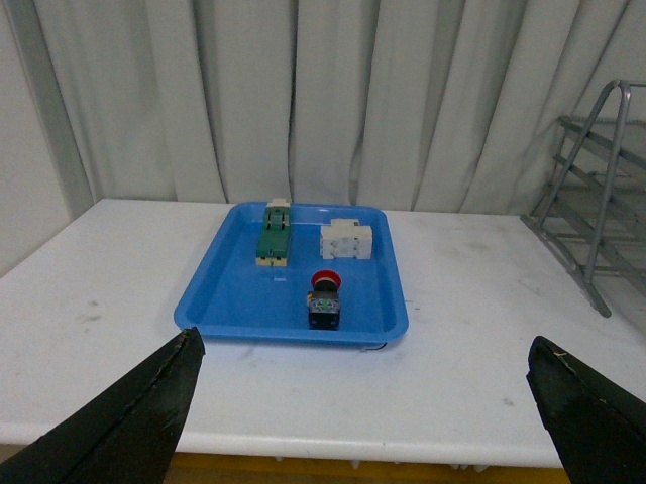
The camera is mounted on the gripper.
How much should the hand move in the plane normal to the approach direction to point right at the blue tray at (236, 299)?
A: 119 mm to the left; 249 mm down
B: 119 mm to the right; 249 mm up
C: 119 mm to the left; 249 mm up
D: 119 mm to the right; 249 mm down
A
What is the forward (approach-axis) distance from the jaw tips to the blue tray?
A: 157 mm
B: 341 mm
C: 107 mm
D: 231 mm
B
